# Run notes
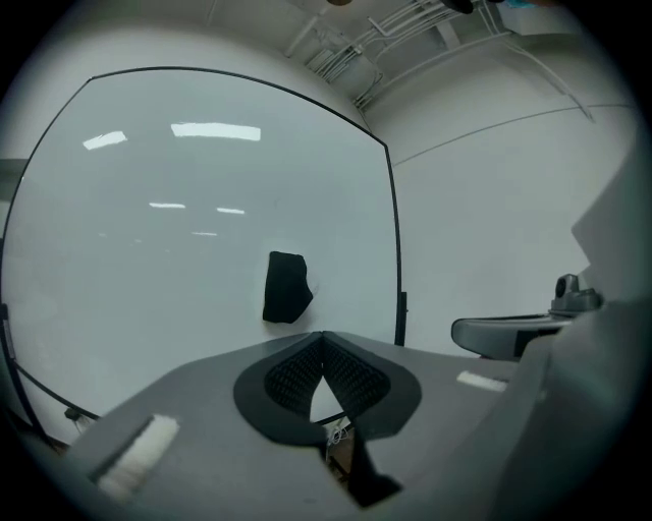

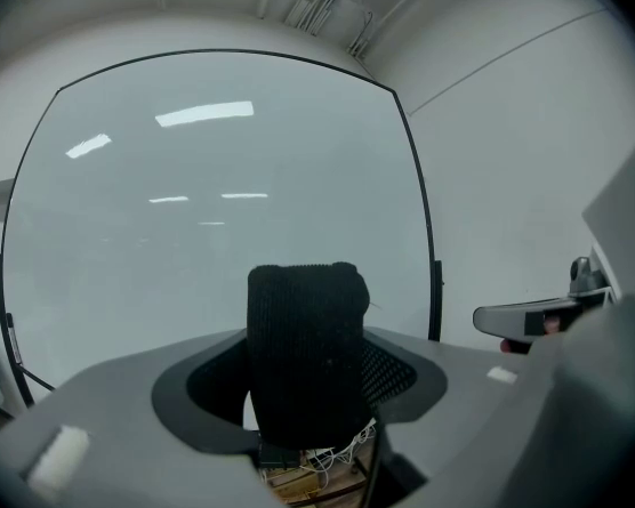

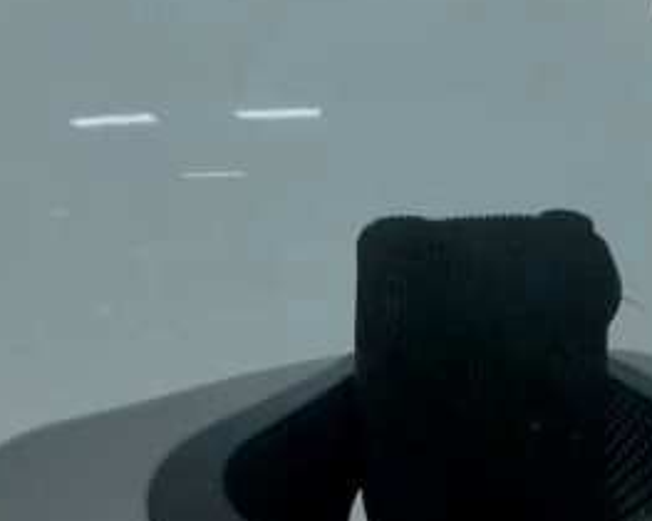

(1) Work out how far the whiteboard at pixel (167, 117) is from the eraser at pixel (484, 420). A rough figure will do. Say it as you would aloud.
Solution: eight inches
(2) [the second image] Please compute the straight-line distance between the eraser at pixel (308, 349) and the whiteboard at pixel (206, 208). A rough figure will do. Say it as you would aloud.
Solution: ten inches
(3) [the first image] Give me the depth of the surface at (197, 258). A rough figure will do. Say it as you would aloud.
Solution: eight inches
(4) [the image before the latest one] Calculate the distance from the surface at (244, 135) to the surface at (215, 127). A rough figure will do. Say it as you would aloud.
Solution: two inches
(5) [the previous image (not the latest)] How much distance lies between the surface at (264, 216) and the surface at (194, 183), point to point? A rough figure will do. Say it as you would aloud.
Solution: five inches
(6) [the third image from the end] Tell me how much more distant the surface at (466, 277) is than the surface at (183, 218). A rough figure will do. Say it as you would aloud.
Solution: nineteen inches
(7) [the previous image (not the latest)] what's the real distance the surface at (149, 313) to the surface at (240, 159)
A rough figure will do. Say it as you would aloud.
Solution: eleven inches
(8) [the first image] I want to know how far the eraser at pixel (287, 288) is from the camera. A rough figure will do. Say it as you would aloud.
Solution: nine inches
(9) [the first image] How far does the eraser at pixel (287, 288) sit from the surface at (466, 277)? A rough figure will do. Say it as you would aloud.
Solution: thirty-seven inches
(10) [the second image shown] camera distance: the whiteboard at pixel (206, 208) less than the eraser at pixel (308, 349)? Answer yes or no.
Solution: no
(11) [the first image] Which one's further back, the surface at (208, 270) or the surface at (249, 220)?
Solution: the surface at (249, 220)
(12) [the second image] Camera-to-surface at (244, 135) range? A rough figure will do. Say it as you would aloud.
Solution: ten inches
